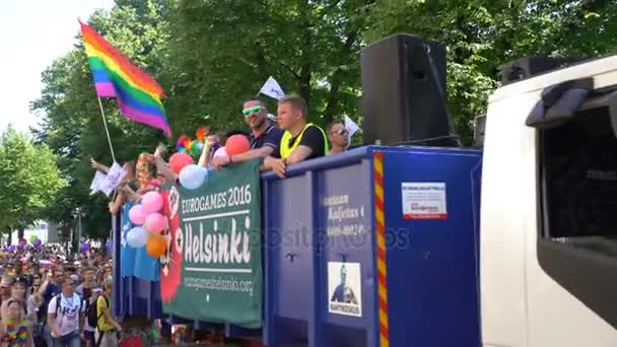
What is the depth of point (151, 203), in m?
6.648
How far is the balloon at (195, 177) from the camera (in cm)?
566.0
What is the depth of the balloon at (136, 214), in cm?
686.3
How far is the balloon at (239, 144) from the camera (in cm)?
531.2
